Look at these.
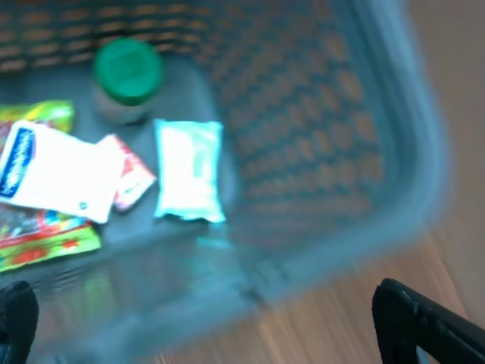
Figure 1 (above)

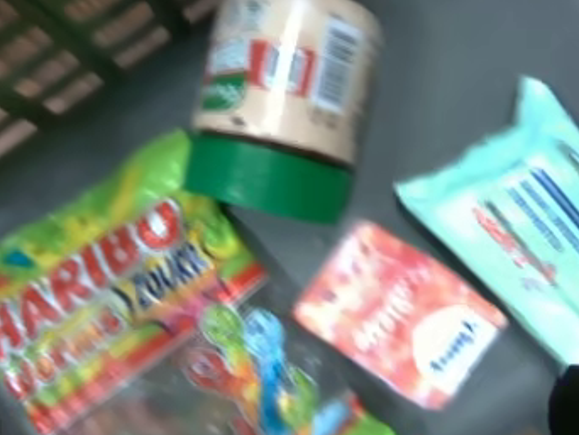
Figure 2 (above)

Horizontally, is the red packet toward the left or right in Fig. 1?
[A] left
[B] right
A
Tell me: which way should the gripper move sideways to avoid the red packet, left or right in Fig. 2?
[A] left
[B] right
A
